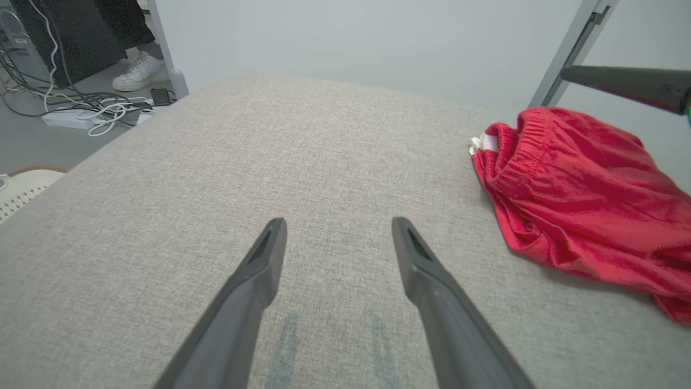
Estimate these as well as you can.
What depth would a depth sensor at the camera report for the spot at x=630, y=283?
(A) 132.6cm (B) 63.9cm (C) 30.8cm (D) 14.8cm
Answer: (D)
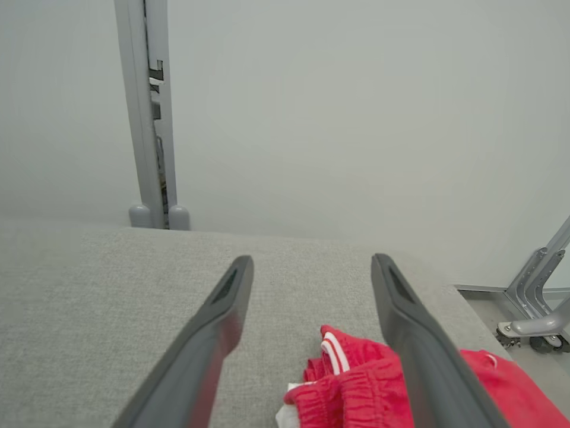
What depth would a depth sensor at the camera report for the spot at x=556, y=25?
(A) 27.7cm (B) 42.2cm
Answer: (B)
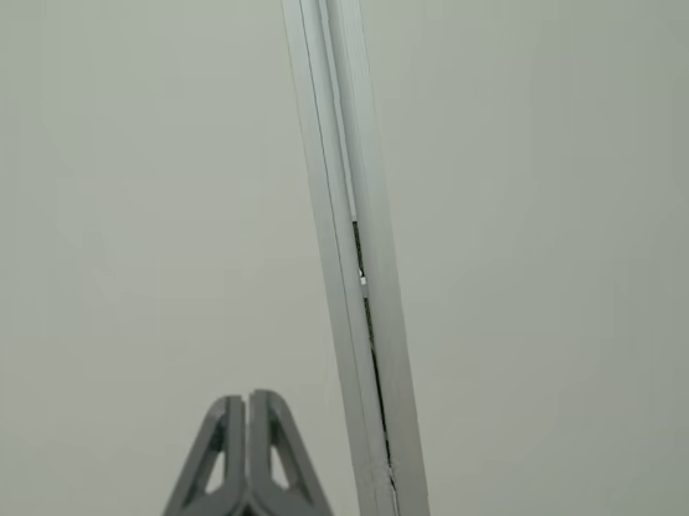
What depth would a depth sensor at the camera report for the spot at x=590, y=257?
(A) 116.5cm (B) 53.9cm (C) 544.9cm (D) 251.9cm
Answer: (B)
